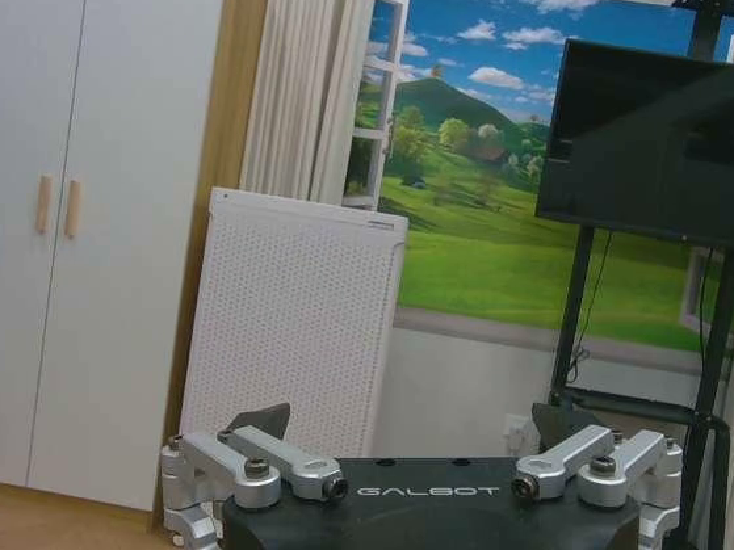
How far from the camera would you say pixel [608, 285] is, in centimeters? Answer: Around 188.5 cm
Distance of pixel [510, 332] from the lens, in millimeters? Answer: Around 1925 mm
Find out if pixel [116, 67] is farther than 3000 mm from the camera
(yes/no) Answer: No
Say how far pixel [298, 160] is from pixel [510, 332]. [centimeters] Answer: Around 99.8 cm
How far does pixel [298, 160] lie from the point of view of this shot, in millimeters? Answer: Around 1836 mm
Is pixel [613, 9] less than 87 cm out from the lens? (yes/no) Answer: No
